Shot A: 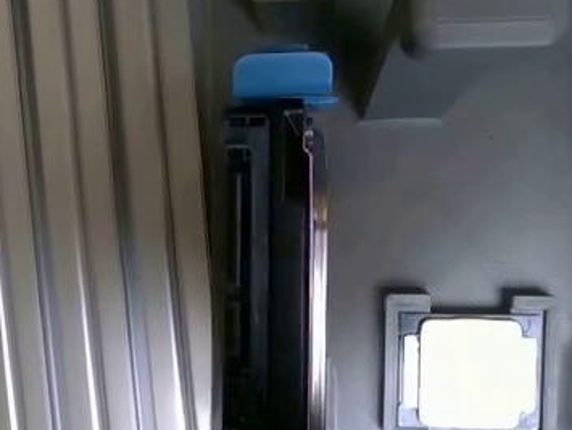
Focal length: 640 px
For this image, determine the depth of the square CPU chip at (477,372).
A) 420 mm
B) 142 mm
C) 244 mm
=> C)
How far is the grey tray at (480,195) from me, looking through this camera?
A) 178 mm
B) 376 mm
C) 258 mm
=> C)
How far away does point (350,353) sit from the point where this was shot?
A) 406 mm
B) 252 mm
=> B)
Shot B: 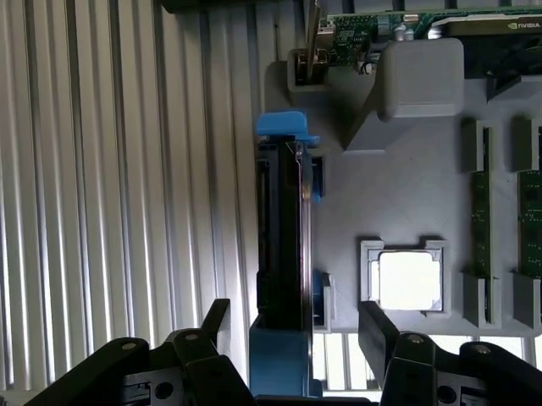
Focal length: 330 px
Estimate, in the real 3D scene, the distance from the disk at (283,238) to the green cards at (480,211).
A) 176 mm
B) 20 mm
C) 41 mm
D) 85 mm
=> A)
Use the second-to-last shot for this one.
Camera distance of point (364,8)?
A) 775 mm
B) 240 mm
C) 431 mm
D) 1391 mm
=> B)
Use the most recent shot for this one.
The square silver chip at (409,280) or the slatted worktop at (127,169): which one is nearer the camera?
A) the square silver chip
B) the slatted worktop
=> A)
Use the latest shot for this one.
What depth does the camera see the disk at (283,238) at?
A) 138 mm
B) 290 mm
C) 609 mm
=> A)
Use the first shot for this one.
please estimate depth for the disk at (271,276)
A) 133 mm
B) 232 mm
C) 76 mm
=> A)
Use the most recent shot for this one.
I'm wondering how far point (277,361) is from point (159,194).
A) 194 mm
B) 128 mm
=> A)
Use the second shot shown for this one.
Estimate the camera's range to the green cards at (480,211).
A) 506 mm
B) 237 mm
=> B)
